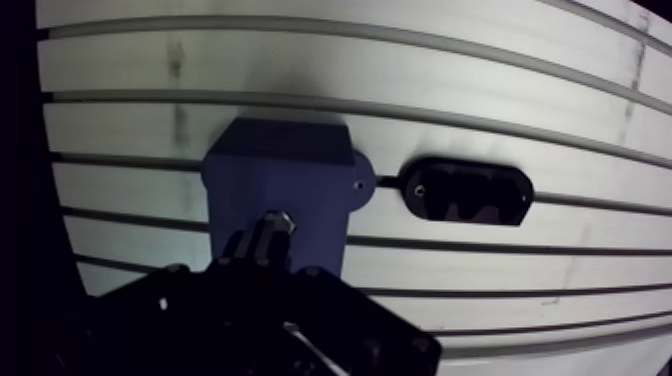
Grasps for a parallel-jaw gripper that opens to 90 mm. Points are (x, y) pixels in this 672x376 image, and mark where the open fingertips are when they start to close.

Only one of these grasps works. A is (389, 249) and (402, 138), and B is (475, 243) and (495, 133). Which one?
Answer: B

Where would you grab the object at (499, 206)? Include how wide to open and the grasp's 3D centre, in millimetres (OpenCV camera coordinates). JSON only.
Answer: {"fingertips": [[449, 236], [492, 142]], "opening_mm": 79, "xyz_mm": [100, -5, 266]}

